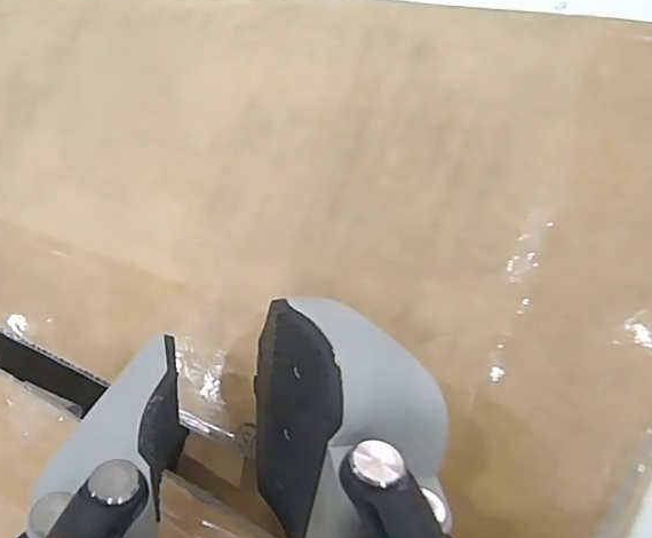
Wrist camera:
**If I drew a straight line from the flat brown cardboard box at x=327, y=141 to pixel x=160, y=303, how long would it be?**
Approx. 6.0cm

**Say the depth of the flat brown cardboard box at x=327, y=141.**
Approx. 14.1cm

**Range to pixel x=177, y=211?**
Approx. 15.0cm

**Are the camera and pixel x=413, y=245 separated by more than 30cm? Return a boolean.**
False

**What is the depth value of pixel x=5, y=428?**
Approx. 14.0cm

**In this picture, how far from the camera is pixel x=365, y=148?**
Approx. 13.1cm

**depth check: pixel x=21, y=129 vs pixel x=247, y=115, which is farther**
Pixel x=21, y=129

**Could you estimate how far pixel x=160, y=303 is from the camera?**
Approx. 14.3cm

